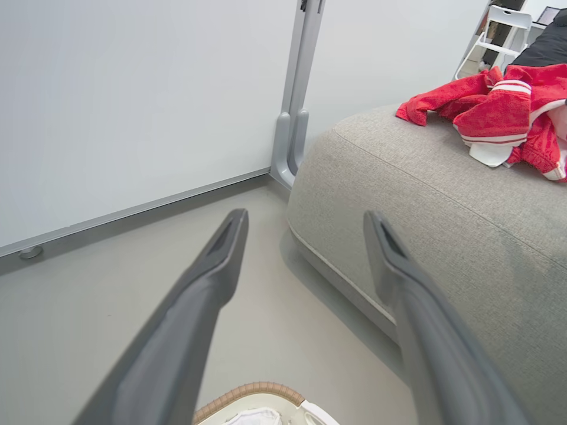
From the viewpoint of this photo, the seat at pixel (479, 225) is 33.4 centimeters away.
In this image, the depth of the clothing at pixel (515, 113) is roughly 33.6 centimeters.
From where the picture was taken, point (526, 190) is about 34.9 centimeters away.
In this image, the depth of point (522, 160) is roughly 39.8 centimeters.
The camera depth at point (297, 86) is 69.9 centimeters.
As far as I can tell, point (71, 31) is 37.4 centimeters from the camera.
Of point (137, 183) and point (80, 147), the one in front from the camera's view is point (80, 147).
